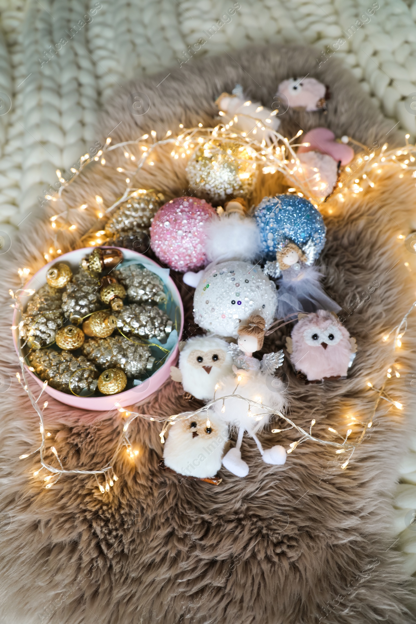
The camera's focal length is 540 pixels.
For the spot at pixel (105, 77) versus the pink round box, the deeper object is the spot at pixel (105, 77).
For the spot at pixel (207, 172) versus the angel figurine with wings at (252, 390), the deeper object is the spot at pixel (207, 172).
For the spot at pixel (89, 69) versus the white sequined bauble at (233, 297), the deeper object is the spot at pixel (89, 69).
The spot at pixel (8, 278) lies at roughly 0.592 m from the camera.
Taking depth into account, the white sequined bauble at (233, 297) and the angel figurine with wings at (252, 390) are 0.088 m apart.
